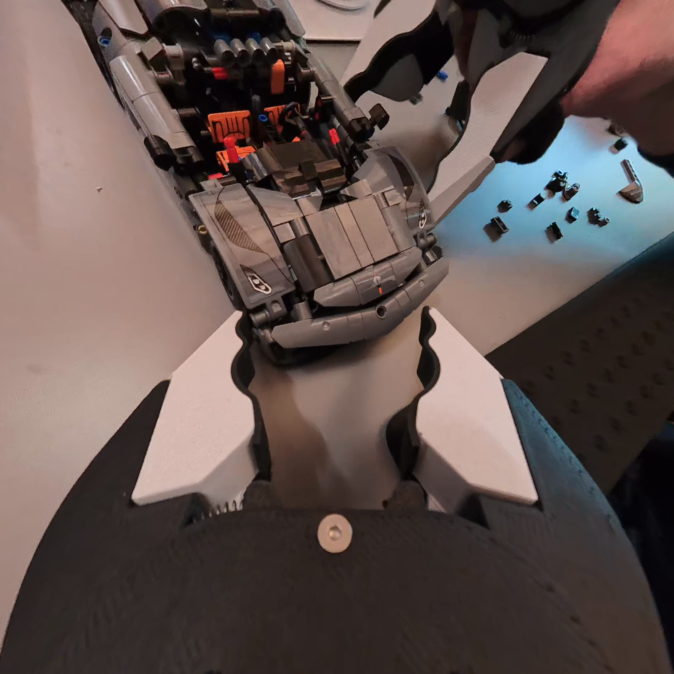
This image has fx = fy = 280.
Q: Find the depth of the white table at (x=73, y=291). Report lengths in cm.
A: Approximately 14.1 centimetres.
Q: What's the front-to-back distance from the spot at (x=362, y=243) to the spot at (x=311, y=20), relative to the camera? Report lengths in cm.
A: Approximately 13.7 centimetres.
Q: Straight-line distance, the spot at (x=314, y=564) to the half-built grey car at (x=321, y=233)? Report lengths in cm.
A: Approximately 12.0 centimetres.
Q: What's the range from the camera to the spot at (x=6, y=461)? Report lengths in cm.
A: Approximately 11.4 centimetres.
